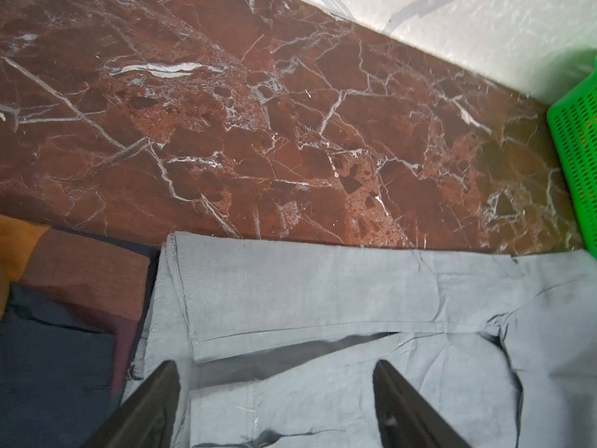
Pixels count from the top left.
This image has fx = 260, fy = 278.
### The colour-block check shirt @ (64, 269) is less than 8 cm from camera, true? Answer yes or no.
no

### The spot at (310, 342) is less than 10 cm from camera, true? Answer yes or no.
no

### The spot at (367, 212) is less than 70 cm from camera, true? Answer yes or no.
yes

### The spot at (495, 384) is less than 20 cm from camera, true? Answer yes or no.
no

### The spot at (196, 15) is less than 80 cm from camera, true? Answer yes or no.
yes

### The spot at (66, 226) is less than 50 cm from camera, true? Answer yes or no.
yes

